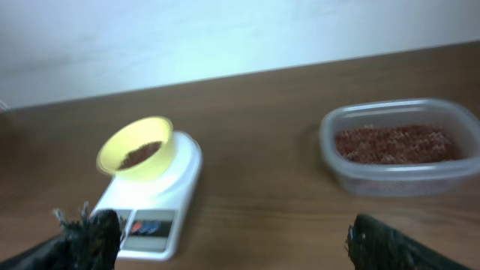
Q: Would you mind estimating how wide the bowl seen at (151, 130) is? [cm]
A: 12
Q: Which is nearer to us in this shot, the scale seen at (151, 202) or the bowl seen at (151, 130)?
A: scale
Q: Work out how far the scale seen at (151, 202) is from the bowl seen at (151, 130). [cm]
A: 13
